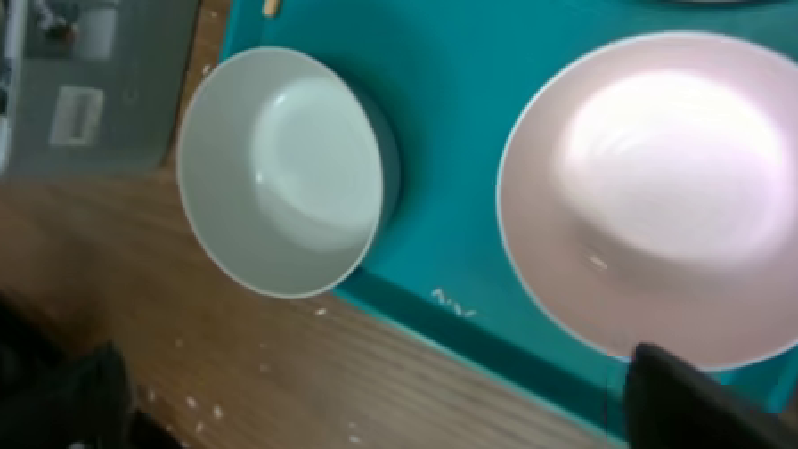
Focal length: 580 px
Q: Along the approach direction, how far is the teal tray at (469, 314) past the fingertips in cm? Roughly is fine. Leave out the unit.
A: 16
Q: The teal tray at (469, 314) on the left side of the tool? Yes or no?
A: no
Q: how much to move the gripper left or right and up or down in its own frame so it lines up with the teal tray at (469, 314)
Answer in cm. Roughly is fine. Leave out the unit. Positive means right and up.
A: [5, -12]
